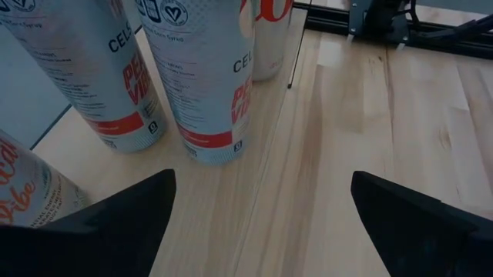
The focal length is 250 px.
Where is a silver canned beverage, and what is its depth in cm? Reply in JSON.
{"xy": [41, 197], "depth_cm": 13.7}
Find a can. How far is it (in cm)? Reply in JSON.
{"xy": [74, 34], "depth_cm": 12.1}
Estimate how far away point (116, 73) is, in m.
0.148
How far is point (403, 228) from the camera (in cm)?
7.8
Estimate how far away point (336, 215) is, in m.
0.334
